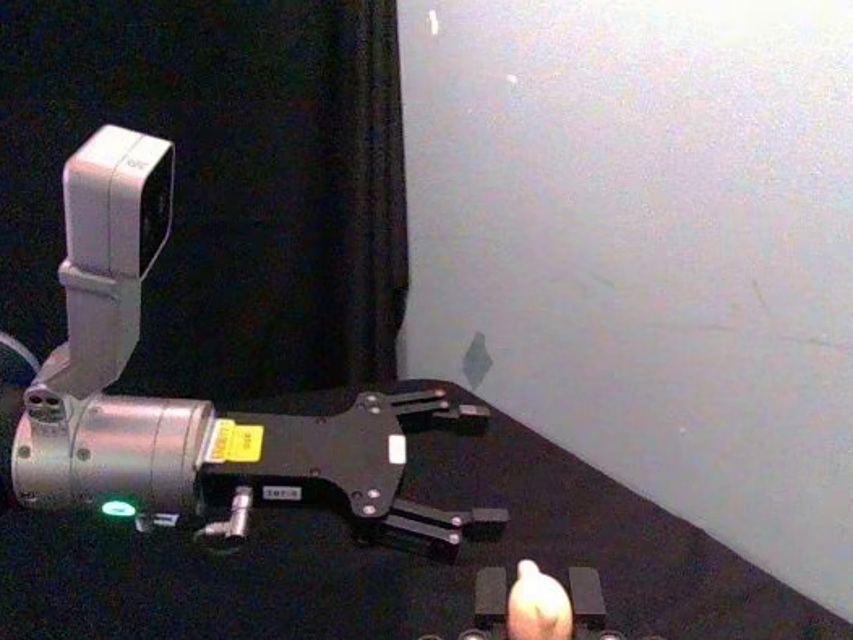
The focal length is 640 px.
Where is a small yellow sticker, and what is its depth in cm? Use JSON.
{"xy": [235, 443], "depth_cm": 31.5}
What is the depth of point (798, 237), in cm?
43.7
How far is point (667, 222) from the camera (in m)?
0.53
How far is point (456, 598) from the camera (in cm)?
43.0
